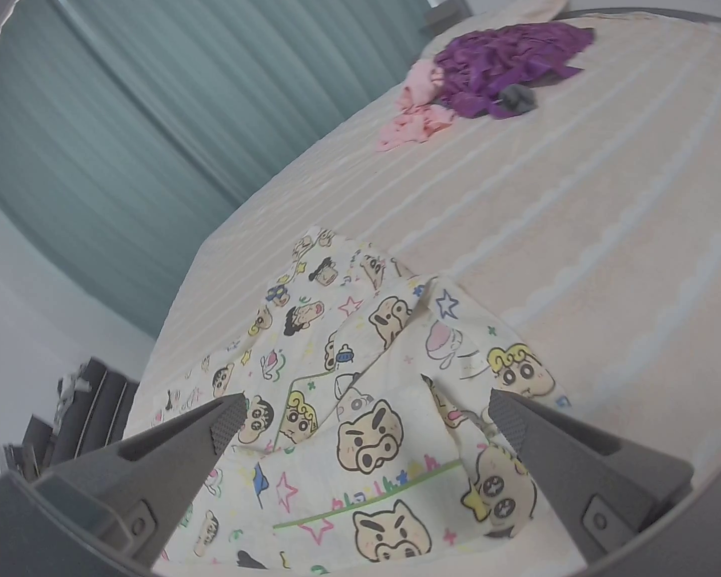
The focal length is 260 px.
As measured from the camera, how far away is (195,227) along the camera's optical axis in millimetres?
1624

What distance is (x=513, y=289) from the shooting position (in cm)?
19.1

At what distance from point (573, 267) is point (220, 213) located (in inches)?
74.67

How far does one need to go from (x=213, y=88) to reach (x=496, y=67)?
1.51m

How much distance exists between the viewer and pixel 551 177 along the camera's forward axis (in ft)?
0.74

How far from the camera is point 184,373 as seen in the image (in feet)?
1.48

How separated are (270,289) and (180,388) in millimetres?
273

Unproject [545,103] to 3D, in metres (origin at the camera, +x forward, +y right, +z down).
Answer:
(0.294, 0.294, -0.285)

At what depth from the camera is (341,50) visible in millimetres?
1146

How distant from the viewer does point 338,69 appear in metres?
1.21

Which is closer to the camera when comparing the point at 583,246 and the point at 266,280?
the point at 583,246

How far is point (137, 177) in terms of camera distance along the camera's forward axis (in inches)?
50.49

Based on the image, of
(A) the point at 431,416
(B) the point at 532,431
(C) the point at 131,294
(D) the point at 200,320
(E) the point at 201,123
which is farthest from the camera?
(C) the point at 131,294

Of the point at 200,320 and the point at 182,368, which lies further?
the point at 200,320

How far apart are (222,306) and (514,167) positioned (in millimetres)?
588

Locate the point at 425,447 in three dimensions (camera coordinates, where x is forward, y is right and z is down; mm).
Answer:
(134, 37, 91)

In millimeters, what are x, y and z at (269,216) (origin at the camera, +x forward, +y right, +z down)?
(756, -281, -220)

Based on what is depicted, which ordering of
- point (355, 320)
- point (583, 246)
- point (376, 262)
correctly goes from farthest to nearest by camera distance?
point (376, 262), point (355, 320), point (583, 246)

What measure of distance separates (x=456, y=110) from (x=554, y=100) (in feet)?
0.60

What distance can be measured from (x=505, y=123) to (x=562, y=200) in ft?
0.70

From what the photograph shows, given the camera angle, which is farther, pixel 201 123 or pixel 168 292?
pixel 168 292

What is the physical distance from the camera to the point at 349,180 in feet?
1.75

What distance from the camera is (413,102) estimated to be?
1.639 feet
